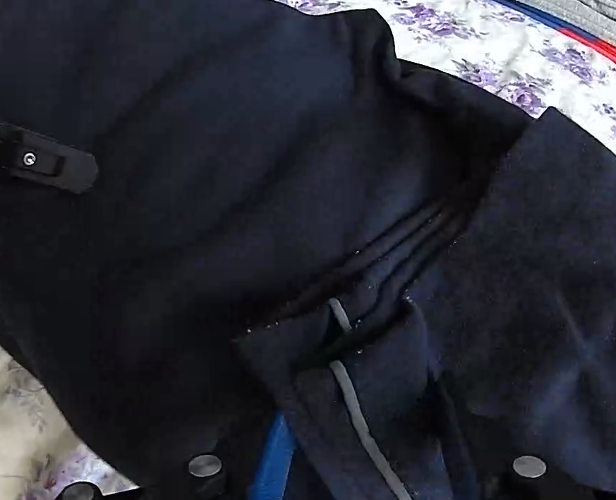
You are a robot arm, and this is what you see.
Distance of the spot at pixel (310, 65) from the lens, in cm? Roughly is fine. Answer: 20
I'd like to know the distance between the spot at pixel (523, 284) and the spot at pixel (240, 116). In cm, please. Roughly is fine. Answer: 13
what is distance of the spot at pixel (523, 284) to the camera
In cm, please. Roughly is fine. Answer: 13
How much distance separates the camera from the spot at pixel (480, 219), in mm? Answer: 146
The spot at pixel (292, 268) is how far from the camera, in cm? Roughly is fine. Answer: 15
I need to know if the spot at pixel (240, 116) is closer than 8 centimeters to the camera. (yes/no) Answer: No.
